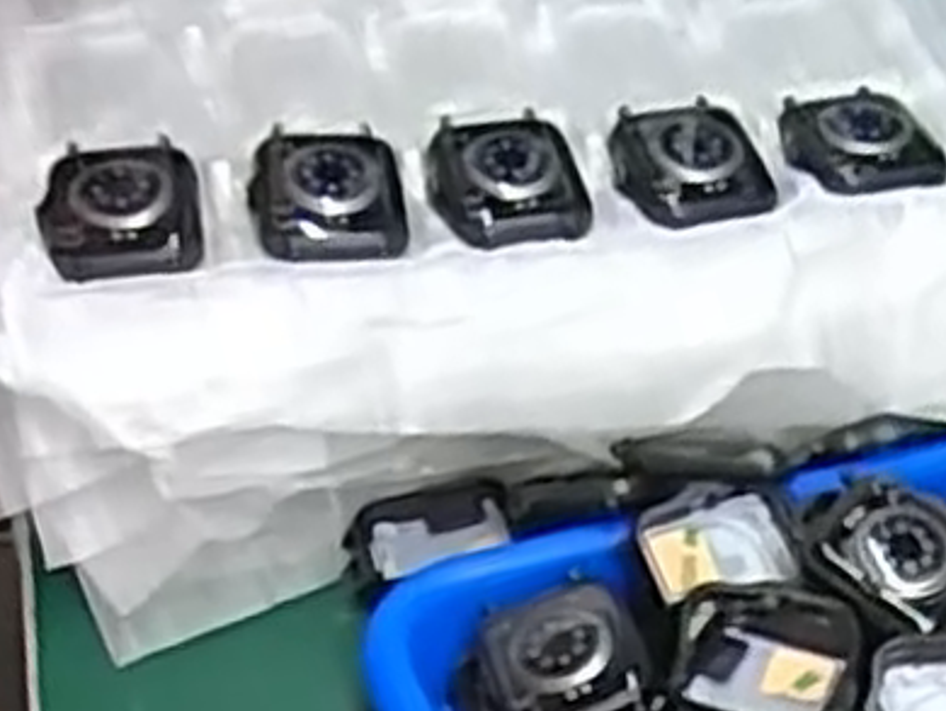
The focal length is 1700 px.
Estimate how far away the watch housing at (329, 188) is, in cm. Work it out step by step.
Opposite edges: (247, 197), (404, 197)
True span ≈ 4.1 cm
Apparent span = 404 - 247 = 157 px
Depth = focal length * true span / apparent span = 1700 * 4.1 / 157 = 44.4 cm
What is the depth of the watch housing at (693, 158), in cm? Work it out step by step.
Opposite edges: (613, 176), (772, 176)
True span ≈ 4.3 cm
Apparent span = 772 - 613 = 159 px
Depth = focal length * true span / apparent span = 1700 * 4.3 / 159 = 46.0 cm
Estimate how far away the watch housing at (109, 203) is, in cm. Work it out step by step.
Opposite edges: (35, 212), (201, 212)
True span ≈ 4.2 cm
Apparent span = 201 - 35 = 166 px
Depth = focal length * true span / apparent span = 1700 * 4.2 / 166 = 43.0 cm
